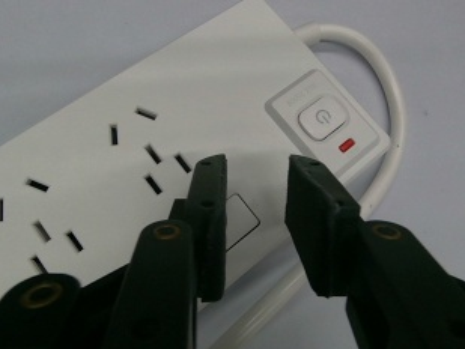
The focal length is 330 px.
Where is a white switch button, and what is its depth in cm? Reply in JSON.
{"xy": [324, 116], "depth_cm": 12.0}
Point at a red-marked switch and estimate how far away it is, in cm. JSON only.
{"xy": [348, 143], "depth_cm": 12.0}
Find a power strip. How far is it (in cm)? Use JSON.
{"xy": [45, 209], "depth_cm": 10.7}
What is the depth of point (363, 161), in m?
0.121
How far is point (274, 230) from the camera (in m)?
0.112
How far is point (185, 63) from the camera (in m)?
0.124
